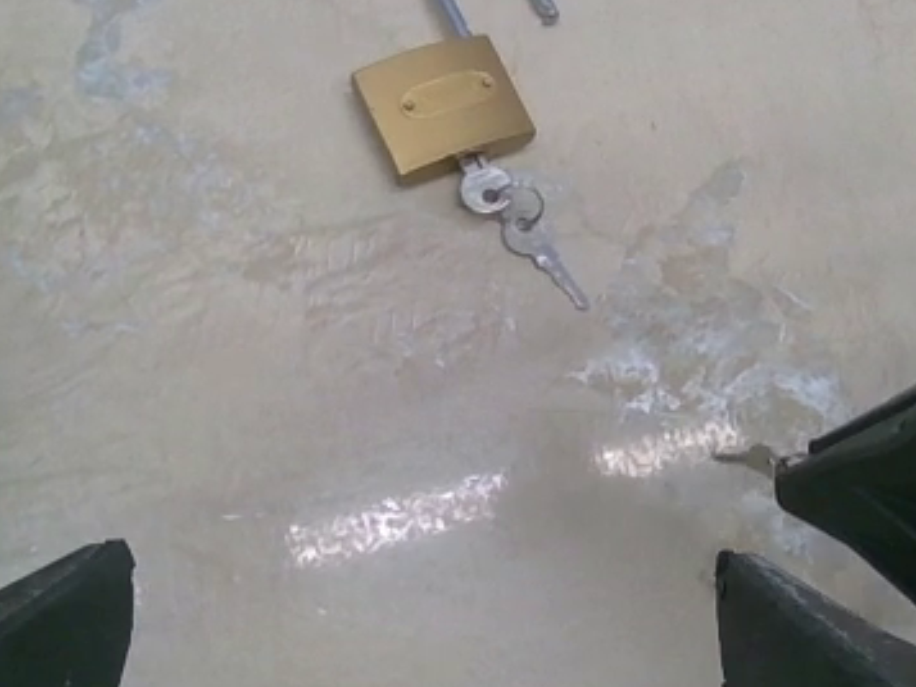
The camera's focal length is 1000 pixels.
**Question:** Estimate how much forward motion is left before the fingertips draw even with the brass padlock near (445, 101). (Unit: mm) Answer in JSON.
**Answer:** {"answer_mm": 249}

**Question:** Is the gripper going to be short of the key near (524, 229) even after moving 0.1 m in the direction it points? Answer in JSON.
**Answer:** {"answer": true}

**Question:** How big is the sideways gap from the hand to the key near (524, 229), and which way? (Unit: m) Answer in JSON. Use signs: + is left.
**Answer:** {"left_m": -0.028}

